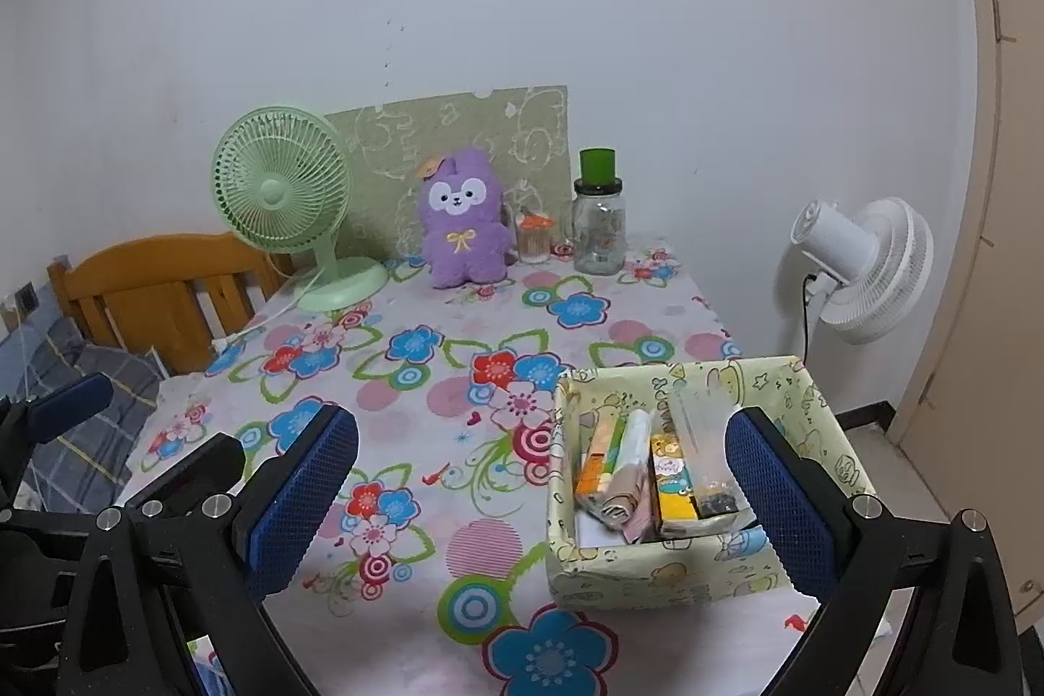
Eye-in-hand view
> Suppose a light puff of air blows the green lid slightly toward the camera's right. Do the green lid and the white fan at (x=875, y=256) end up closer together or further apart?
Closer together.
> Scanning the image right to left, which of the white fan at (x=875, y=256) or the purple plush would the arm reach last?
The purple plush.
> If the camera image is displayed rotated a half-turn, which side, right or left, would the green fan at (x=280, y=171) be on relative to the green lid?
Right.
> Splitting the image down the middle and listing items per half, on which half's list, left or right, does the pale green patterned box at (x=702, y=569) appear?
Right.
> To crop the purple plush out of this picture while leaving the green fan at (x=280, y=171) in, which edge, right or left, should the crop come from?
Right.
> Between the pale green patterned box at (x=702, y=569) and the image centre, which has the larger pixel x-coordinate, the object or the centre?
The object.
